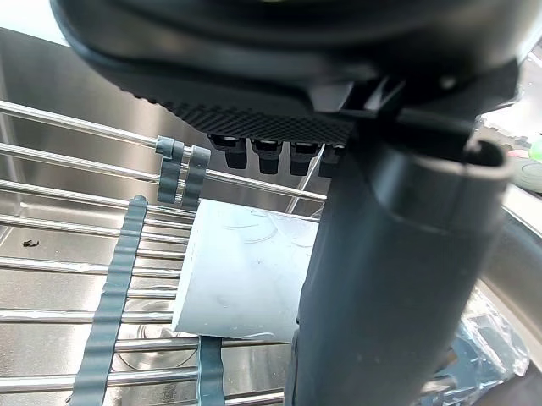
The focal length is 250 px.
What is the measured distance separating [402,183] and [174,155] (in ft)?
0.744

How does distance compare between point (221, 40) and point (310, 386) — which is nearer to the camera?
point (221, 40)

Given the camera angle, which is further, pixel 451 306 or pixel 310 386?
pixel 310 386

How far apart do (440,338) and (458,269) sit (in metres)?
0.018

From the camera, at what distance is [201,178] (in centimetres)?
24.9

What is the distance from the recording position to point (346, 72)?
0.044 metres

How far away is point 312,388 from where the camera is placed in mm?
71

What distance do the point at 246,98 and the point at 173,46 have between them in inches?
0.58

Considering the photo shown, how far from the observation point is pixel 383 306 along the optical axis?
0.052 m

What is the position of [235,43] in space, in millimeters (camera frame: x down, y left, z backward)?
(-28, 7, -41)

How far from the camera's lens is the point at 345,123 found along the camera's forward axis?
56mm

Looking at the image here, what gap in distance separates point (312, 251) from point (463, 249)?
1.38 inches

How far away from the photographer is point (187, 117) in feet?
0.198

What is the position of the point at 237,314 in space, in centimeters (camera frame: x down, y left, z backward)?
(5.8, 2.6, -14.8)

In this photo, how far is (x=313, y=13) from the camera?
3.8 centimetres

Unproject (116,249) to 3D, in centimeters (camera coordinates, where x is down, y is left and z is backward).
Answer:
(2.7, 13.1, -20.1)

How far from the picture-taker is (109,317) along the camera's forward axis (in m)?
0.164

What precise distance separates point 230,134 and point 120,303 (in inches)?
6.37

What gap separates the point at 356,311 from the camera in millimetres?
55

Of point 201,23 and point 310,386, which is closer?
point 201,23
